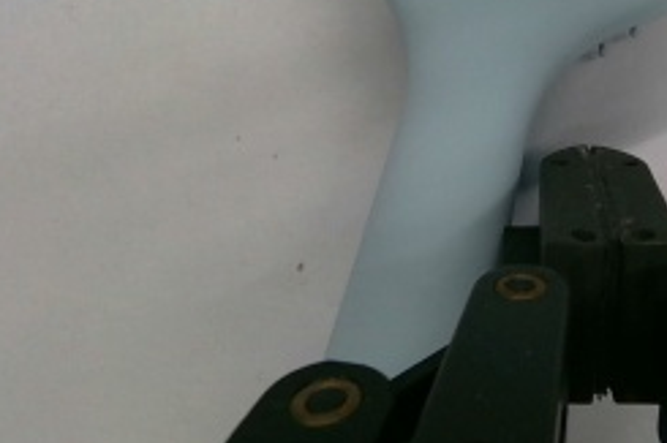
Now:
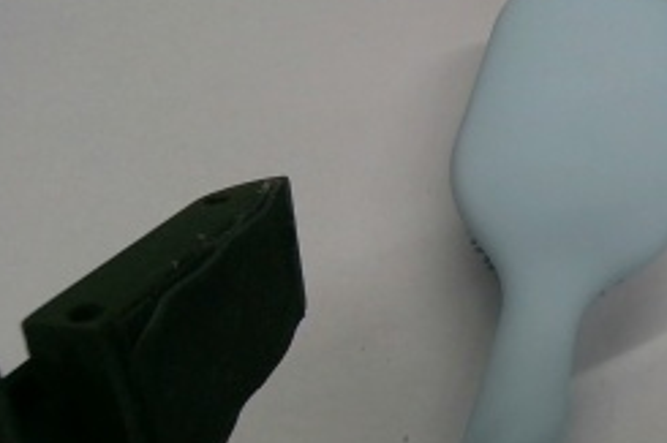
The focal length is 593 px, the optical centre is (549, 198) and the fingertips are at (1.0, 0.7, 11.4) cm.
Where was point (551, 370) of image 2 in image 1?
[477, 180]
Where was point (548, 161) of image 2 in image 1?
out of view
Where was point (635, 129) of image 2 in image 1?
out of view
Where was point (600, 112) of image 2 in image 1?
out of view
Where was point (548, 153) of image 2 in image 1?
out of view
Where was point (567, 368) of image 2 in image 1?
[511, 173]
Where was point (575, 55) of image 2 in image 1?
out of view
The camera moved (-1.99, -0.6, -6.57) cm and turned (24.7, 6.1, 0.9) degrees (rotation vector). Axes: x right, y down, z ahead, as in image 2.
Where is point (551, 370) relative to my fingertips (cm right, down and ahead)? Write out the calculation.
Same point in image 1: (477, 180)
Lens distortion: small
Without the rotation = (477, 180) rotated by (-24.7, -6.1, -0.9) degrees = (403, 454)
Shift in x = 403 - 551 = -148 px
Pixels from centre = 403 - 549 = -146 px
Depth = (focal length × move right - pixels from centre × move ahead) / shift = (593 × (-1.99) - (-146) × (-6.57)) / (-148) = (-1180.07 - 959.22) / (-148) = -2139.29 / (-148) = 14.5 cm
Right of the camera = (x - centre x) × depth / focal length = (551 - 549) × 14.5 / 593 = 0.0 cm
Down from the camera = (y - centre y) × depth / focal length = (370 - 198) × 14.5 / 593 = 4.2 cm
From the fingertips = (right, down, depth) - fingertips = (0.0, 4.2, 14.5) - (1.0, 0.7, 11.4) = (-1.0, 3.5, 3.1) cm
Would the fingertips close on that exact spot? no
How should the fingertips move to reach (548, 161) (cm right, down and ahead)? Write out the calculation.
Same point in image 1: out of view, so can't triangulate
Estimated depth ≈ 16.6 cm
Right of the camera = (x - centre x) × depth / focal length = (548 - 549) × 16.6 / 593 = 0.0 cm
Down from the camera = (y - centre y) × depth / focal length = (161 - 198) × 16.6 / 593 = -1.0 cm
From the fingertips = (right, down, depth) - fingertips = (0.0, -1.0, 16.6) - (1.0, 0.7, 11.4) = (-1.0, -1.7, 5.2) cm
Would the fingertips close on that exact spot? no
